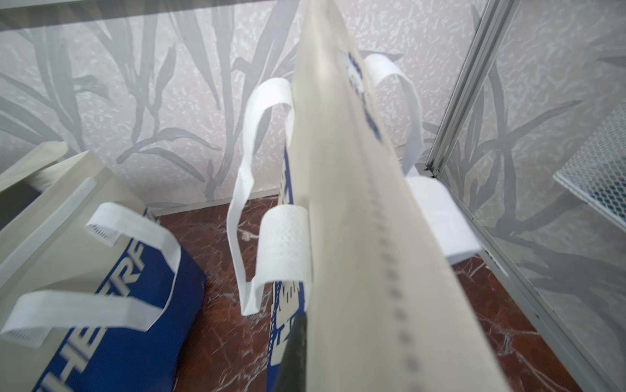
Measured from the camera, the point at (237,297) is 0.392 meters away.
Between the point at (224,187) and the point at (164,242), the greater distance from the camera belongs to the point at (224,187).
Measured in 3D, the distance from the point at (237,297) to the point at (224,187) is 0.268 meters.
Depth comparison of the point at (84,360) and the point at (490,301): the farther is the point at (490,301).
